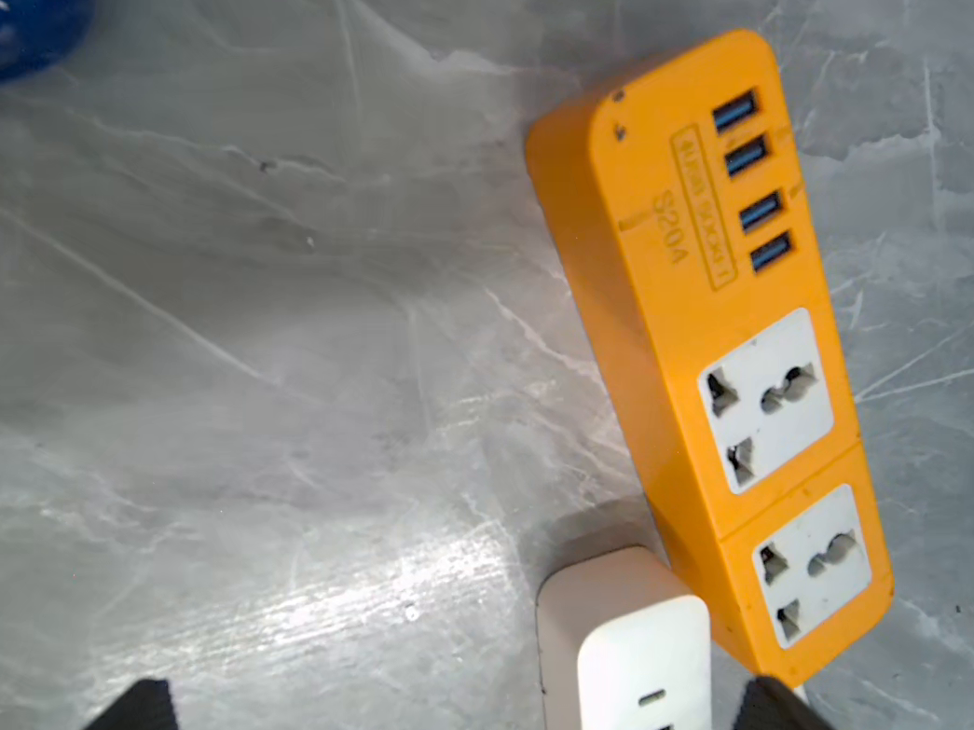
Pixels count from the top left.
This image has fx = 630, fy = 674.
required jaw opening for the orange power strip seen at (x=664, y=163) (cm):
5.6
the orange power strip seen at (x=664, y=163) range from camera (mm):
132
